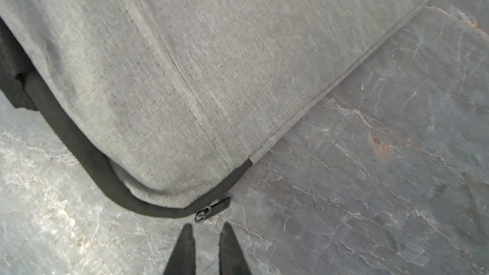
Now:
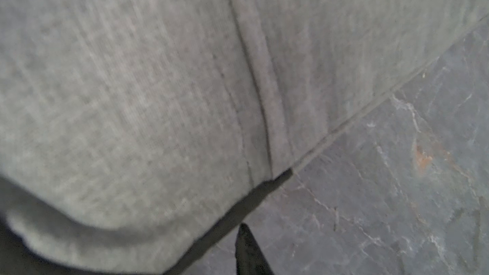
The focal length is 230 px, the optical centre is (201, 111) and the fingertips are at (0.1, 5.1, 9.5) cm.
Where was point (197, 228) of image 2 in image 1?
[199, 191]
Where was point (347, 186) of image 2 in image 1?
[317, 175]
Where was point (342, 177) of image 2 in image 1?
[311, 169]
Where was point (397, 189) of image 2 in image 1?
[365, 173]
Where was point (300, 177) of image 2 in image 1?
[277, 171]
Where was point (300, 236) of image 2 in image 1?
[287, 213]
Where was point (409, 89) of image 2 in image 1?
[352, 99]
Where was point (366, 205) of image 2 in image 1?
[339, 187]
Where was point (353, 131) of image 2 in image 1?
[311, 136]
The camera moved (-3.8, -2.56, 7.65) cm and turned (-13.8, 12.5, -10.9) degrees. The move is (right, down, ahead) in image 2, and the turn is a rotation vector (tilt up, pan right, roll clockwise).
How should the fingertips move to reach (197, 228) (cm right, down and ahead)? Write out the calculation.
Match in image 1: (199, 191)
Lens distortion: small
With the camera's turn undone = (199, 191) rotated by (13.8, -12.5, 10.9) degrees = (140, 128)
Shift in y = 128 - 228 = -100 px
Pixels from centre = 128 - 111 = 17 px
Depth = (focal length · move down - pixels from centre · move ahead) / shift = (230 · (-2.56) - 17 · 7.65) / (-100) = (-588.8 - 130.05) / (-100) = -718.85 / (-100) = 7.2 cm
Right of the camera ≈ -0.1 cm
Down from the camera ≈ 3.4 cm
From the fingertips = (right, down, depth) - fingertips = (-0.1, 3.4, 7.2) - (0.1, 5.1, 9.5) = (-0.2, -1.7, -2.3) cm
Between the fingers? no
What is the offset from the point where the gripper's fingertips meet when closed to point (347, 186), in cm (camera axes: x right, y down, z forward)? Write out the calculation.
Match in image 1: (317, 175)
Lens distortion: small
With the camera's turn undone = (317, 175) rotated by (13.8, -12.5, 10.9) degrees = (249, 129)
Shift in x = 249 - 347 = -98 px
Pixels from centre = 249 - 201 = 48 px
Depth = (focal length · move right - pixels from centre · move ahead) / shift = (230 · (-3.8) - 48 · 7.65) / (-98) = (-874 - 367.2) / (-98) = -1241.2 / (-98) = 12.7 cm
Right of the camera ≈ 8.1 cm
Down from the camera ≈ 3.9 cm
From the fingertips = (right, down, depth) - fingertips = (8.1, 3.9, 12.7) - (0.1, 5.1, 9.5) = (8.0, -1.2, 3.2) cm
Between the fingers? no
